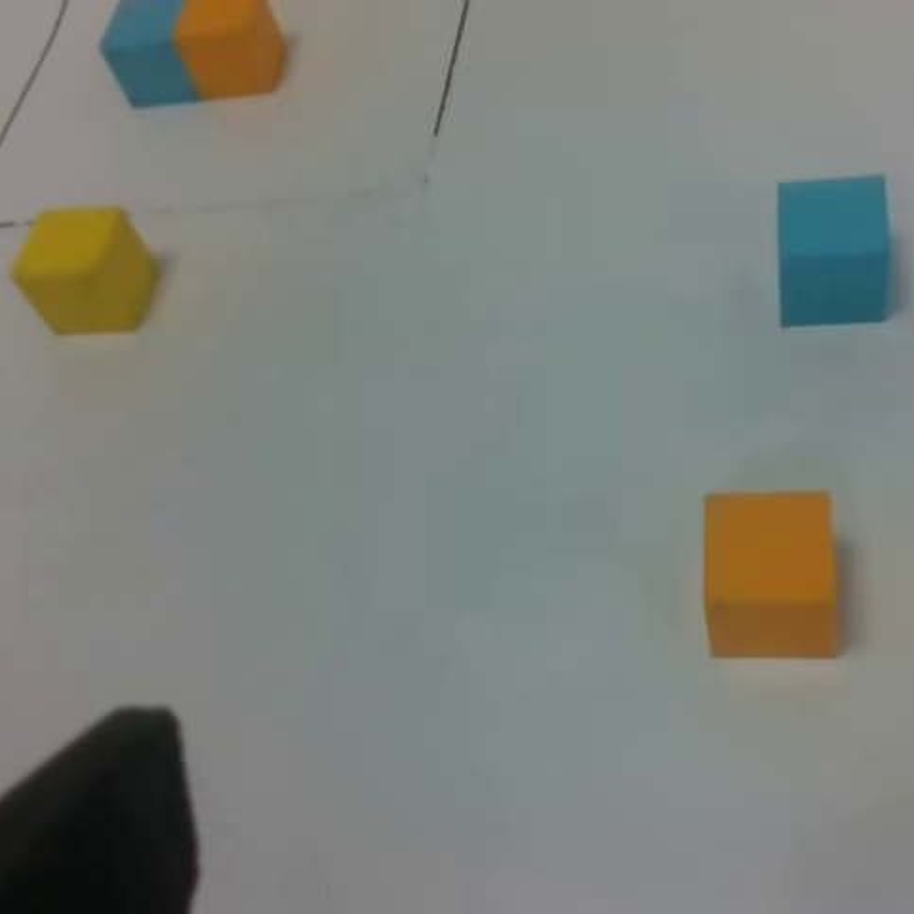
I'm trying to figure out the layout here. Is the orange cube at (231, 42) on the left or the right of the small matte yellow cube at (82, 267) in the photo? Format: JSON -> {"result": "right"}
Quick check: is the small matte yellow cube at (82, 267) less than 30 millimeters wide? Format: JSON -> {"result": false}
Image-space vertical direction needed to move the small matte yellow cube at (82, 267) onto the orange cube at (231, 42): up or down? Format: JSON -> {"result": "up"}
